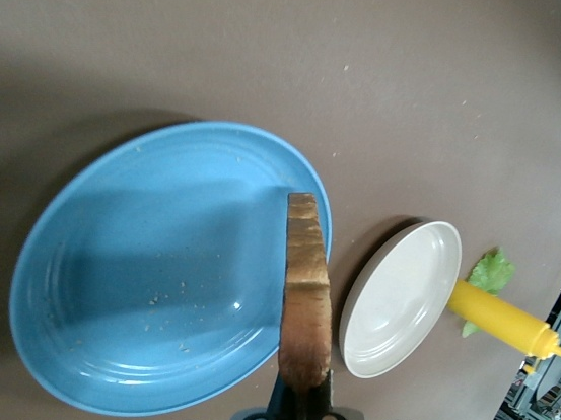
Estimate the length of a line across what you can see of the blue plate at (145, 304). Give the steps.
Real size ≈ 19.0 cm
Opposite edges: (87, 410), (245, 125)
Size in pixels = √((245 − 87)² + (410 − 125)²) = 326 px
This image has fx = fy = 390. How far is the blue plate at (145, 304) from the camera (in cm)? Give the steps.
Depth = focal length × real size ÷ size in pixels = 390 × 19.0 ÷ 326 = 22.7 cm
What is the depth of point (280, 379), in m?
0.15
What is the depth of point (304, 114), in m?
0.28
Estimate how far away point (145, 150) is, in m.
0.20
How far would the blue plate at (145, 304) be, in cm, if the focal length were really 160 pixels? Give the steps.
Depth = focal length × real size ÷ size in pixels = 160 × 19.0 ÷ 326 = 9.3 cm
